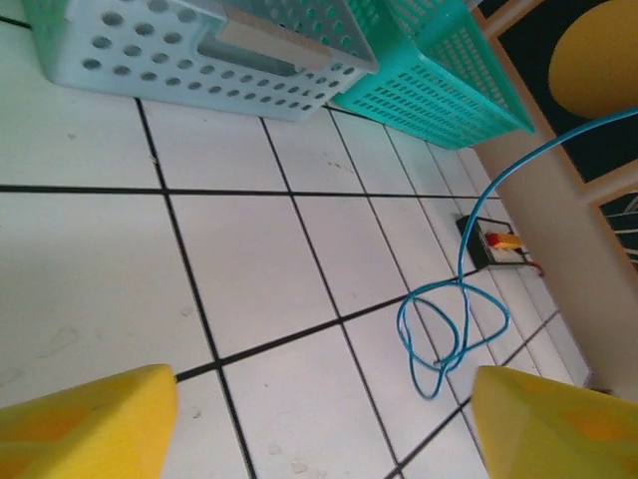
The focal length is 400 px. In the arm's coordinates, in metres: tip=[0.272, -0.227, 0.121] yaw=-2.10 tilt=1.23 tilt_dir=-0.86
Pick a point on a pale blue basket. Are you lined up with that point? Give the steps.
Pale blue basket: pixel (179, 75)
Where the gripper would land if lowered vertically: (139, 445)
Gap right in the picture ≈ -0.041 m (measured in the arm's xy plane; from this camera angle, the point appears right of the landing spot)
Gap up in the picture ≈ 0.183 m
Picture right, in the arm's axes = (cos(yaw), sin(yaw)) = (cos(-2.10), sin(-2.10)) = (-0.505, -0.863)
Picture up, in the arm's axes = (-sin(yaw), cos(yaw)) = (0.863, -0.505)
Move = gap right × picture right + gap up × picture up = -0.041 × (-0.505, -0.863) + 0.183 × (0.863, -0.505) = (0.179, -0.057) m
New position = tip + move = (0.272, -0.227) + (0.179, -0.057) = (0.451, -0.284) m
Distance to move = √(0.179² + (-0.057)²) = 0.188 m
Lined up (within 0.02 m)? 0.188 ≥ 0.02, so no
